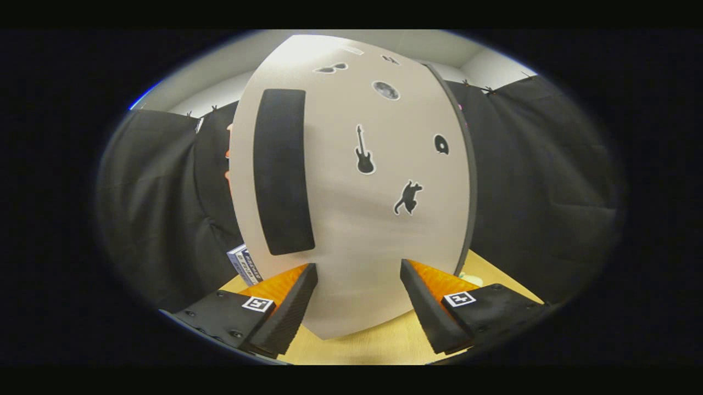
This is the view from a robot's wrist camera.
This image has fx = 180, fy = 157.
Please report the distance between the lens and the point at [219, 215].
902 millimetres
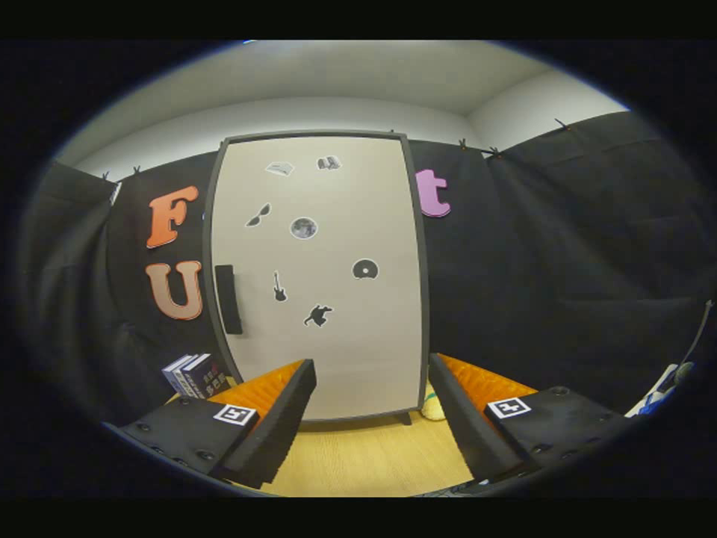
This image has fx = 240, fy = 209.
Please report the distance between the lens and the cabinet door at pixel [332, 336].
427 millimetres
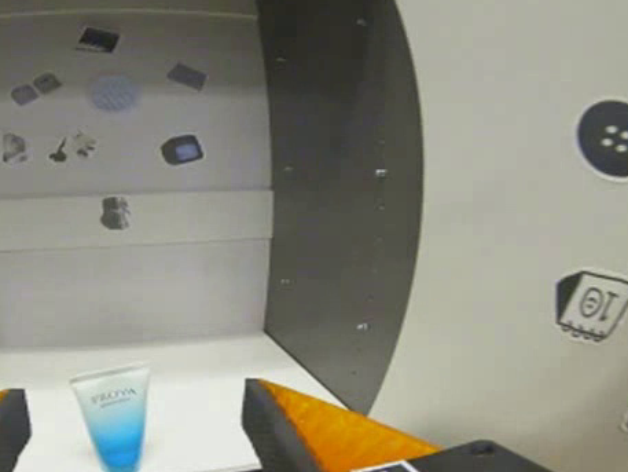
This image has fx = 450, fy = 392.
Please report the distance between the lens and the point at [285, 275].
531 millimetres
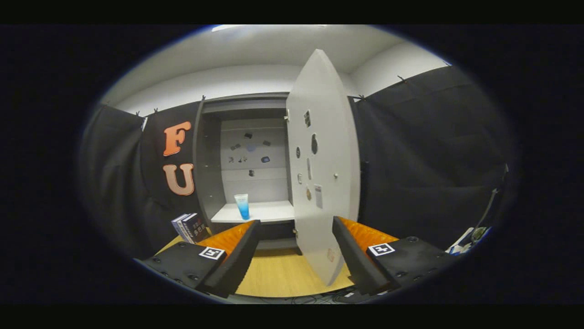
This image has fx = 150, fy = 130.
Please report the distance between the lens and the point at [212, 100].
499 millimetres
